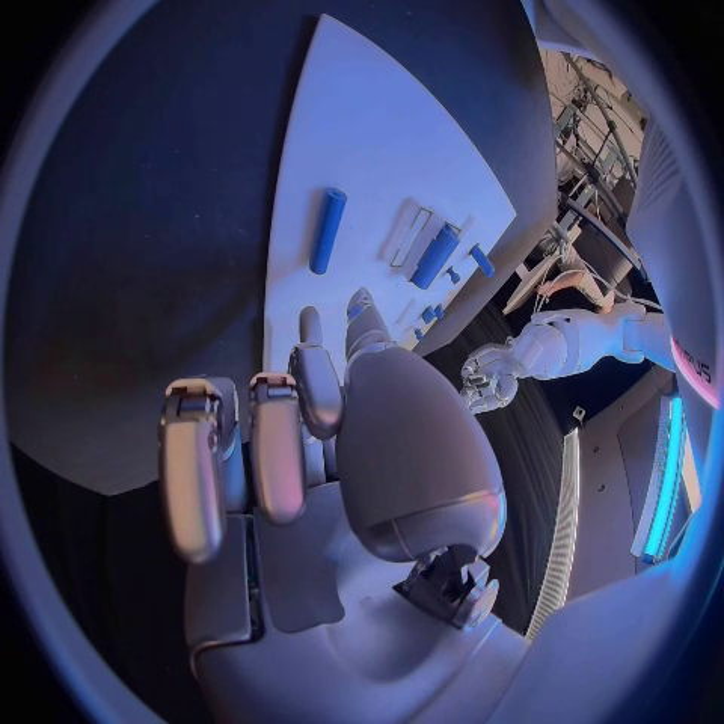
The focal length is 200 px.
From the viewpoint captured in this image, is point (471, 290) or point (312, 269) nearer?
point (312, 269)

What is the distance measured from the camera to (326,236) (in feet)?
0.40

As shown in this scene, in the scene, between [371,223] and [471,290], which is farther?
[471,290]

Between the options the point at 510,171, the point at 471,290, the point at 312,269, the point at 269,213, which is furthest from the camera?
the point at 471,290

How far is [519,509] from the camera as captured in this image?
39.86 inches

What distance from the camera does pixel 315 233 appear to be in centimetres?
13.2

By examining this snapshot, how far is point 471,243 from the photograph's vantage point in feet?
0.82

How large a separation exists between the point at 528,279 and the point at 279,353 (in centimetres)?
170.2

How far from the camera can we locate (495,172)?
0.17 metres

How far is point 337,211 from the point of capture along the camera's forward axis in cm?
11.1

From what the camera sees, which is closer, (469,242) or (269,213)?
(269,213)

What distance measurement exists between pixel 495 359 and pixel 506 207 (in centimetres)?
24.0

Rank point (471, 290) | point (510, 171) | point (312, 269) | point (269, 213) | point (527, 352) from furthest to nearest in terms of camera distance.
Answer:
point (471, 290) → point (527, 352) → point (510, 171) → point (312, 269) → point (269, 213)

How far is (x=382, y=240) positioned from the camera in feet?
0.56

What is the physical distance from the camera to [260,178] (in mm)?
88

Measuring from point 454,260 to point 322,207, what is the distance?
218 mm

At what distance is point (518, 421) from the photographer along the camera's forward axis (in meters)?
1.35

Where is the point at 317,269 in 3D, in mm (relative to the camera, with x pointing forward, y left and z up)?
(140, 28, 53)

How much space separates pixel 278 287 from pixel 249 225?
48 millimetres

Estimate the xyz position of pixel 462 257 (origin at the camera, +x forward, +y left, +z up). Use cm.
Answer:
(26.7, -15.7, 12.4)

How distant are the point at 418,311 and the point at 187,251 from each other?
1.057ft

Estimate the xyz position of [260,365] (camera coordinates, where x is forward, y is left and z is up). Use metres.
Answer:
(0.213, 0.108, -0.004)

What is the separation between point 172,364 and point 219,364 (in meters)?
0.05
